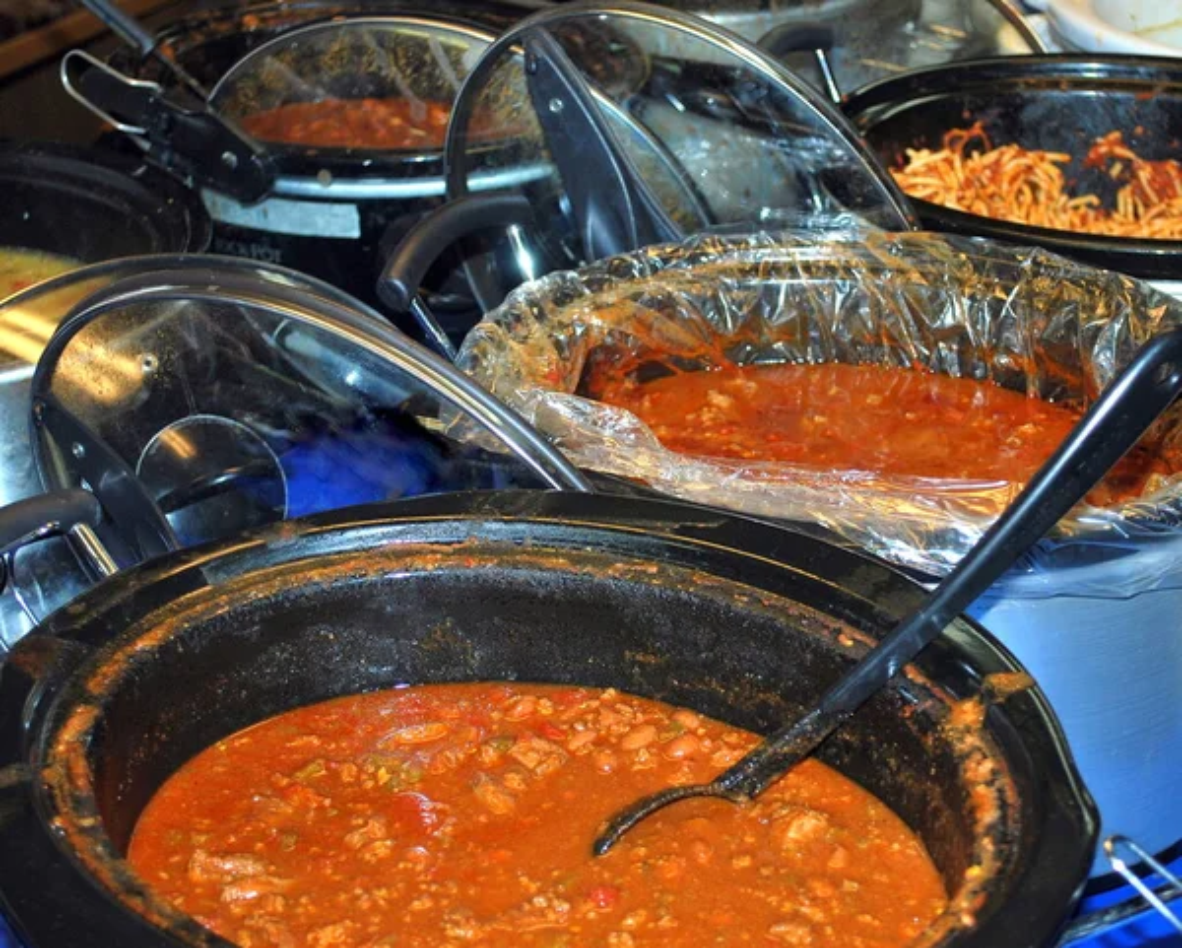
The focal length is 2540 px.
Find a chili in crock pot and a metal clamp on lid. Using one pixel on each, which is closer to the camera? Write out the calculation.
Chili in crock pot: pixel (865, 422), depth ≈ 120.2 cm
Metal clamp on lid: pixel (172, 127), depth ≈ 144.9 cm
Depths: 120.2 < 144.9
Closer to the camera: chili in crock pot
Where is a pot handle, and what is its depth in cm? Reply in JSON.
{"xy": [434, 247], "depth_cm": 124.5}
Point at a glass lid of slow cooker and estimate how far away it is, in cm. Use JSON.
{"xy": [253, 406], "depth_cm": 112.7}
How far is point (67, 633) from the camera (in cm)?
87.8
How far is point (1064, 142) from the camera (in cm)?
155.8
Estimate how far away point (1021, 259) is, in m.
1.24
